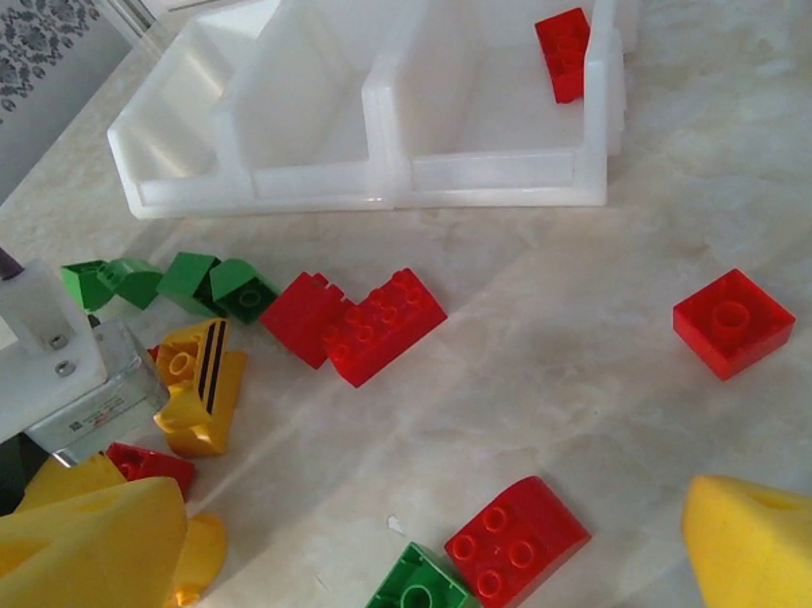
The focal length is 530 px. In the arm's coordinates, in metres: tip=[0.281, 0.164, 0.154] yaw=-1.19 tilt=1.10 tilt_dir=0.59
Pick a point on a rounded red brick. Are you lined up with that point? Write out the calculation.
Rounded red brick: at (517, 541)
Going straight down, the gripper lands at: (575, 592)
Offset right in the picture ≈ -0.015 m
Offset up in the picture ≈ 0.016 m
Picture right, in the arm's axes = (cos(yaw), sin(yaw)) = (cos(-1.19), sin(-1.19)) = (0.372, -0.928)
Picture up, in the arm's axes = (-sin(yaw), cos(yaw)) = (0.928, 0.372)
Move = offset right × picture right + offset up × picture up = -0.015 × (0.372, -0.928) + 0.016 × (0.928, 0.372) = (0.009, 0.020) m
Goal = tip + move = (0.281, 0.164) + (0.009, 0.020) = (0.290, 0.184) m
Distance to move = √(0.009² + 0.020²) = 0.022 m
Lined up (within 0.02 m)? 0.022 ≥ 0.02, so no
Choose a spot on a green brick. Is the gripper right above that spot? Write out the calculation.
Green brick: at (416, 597)
Going straight down, the gripper lands at: (575, 592)
Offset right in the picture ≈ -0.059 m
Offset up in the picture ≈ -0.001 m
Picture right, in the arm's axes = (cos(yaw), sin(yaw)) = (cos(-1.19), sin(-1.19)) = (0.372, -0.928)
Picture up, in the arm's axes = (-sin(yaw), cos(yaw)) = (0.928, 0.372)
Move = offset right × picture right + offset up × picture up = -0.059 × (0.372, -0.928) + (-0.001) × (0.928, 0.372) = (-0.023, 0.054) m
Goal = tip + move = (0.281, 0.164) + (-0.023, 0.054) = (0.258, 0.218) m
Distance to move = √((-0.023)² + 0.054²) = 0.059 m
Lined up (within 0.02 m)? 0.059 ≥ 0.02, so no
